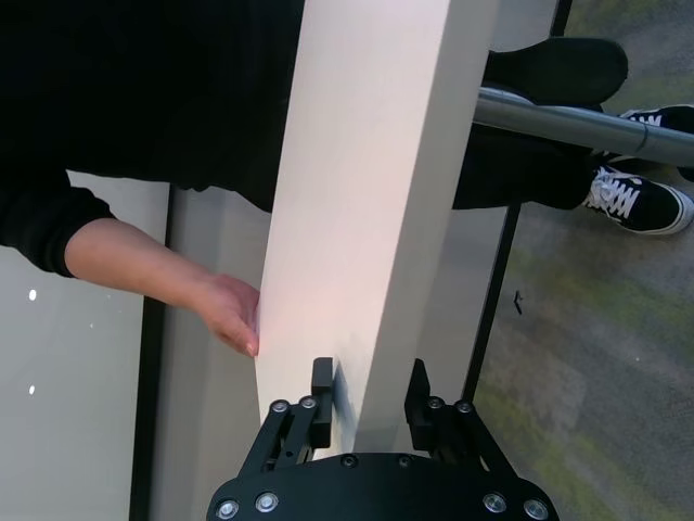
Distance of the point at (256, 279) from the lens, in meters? About 1.28 meters.
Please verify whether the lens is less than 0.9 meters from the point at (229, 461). No.
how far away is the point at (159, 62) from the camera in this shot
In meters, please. It's roughly 0.52 meters from the lens.
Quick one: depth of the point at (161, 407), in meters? Somewhere near 1.30 meters.
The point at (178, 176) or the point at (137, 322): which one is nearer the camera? Looks like the point at (178, 176).
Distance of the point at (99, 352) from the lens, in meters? About 1.22 meters from the camera.
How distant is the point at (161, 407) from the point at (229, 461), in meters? I'd say 0.30 meters.
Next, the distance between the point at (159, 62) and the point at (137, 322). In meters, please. roughly 0.91 meters
